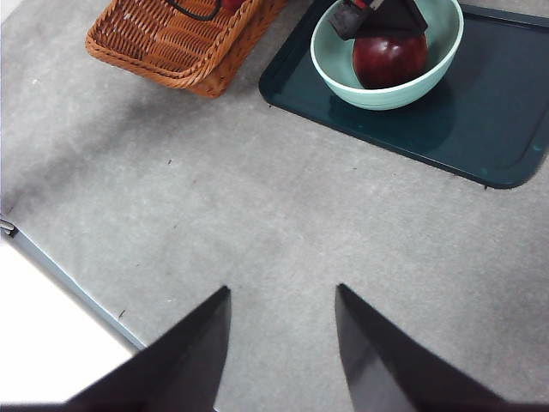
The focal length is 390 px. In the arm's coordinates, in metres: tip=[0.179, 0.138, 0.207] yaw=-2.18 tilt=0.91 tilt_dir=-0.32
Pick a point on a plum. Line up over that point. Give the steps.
Plum: pixel (390, 58)
Where the gripper would land: (372, 362)
Gap right in the picture ≈ 0.047 m
Gap up in the picture ≈ 0.222 m
Picture right, in the arm's axes = (cos(yaw), sin(yaw)) = (cos(-2.18), sin(-2.18)) = (-0.572, -0.820)
Picture up, in the arm's axes = (-sin(yaw), cos(yaw)) = (0.820, -0.572)
Move = gap right × picture right + gap up × picture up = 0.047 × (-0.572, -0.820) + 0.222 × (0.820, -0.572) = (0.155, -0.166) m
New position = tip + move = (0.179, 0.138) + (0.155, -0.166) = (0.334, -0.028) m
Length of the move = √(0.155² + (-0.166)²) = 0.227 m
Lined up before moving (within 0.02 m)? 0.227 ≥ 0.02, so no
